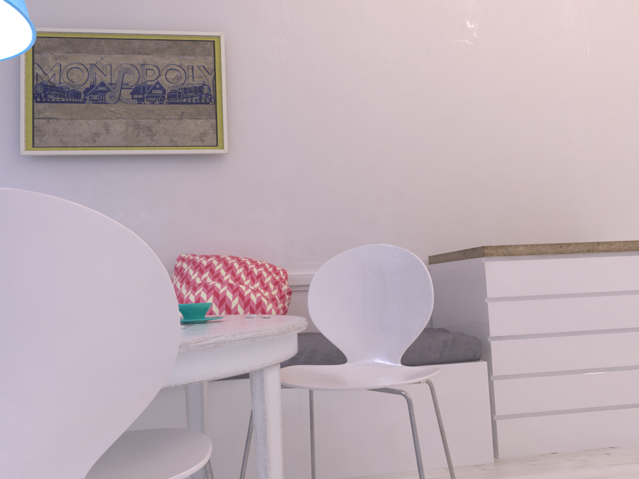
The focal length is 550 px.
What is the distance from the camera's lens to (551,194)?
3.09 m

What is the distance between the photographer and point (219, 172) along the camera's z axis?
111 inches

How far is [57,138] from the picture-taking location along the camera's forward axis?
265 centimetres

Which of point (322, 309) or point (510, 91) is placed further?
point (510, 91)

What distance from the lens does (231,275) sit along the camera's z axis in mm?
2446

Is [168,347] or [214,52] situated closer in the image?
[168,347]

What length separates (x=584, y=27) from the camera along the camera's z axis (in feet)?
10.6

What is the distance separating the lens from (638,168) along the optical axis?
319 cm

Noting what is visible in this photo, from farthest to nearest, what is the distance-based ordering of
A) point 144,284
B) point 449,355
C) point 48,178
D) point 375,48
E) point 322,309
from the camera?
point 375,48 > point 48,178 > point 449,355 > point 322,309 > point 144,284

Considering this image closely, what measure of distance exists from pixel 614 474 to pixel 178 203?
7.14 feet

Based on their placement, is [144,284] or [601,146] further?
[601,146]

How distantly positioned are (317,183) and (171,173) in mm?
740

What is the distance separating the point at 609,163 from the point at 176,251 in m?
2.45

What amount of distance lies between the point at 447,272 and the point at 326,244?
63 cm

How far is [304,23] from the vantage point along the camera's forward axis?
9.72 ft

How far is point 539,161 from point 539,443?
1.57 m

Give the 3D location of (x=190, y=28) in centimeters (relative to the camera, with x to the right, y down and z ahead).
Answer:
(-67, -109, 287)

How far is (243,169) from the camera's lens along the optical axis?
112 inches

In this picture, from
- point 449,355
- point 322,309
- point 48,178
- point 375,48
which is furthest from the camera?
point 375,48

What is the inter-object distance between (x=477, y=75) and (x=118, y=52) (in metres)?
1.91

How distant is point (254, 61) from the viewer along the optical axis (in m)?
2.90

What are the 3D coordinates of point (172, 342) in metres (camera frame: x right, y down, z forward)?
(-0.21, 0.14, 0.77)

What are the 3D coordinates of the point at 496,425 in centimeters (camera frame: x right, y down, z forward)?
(70, 74, 220)
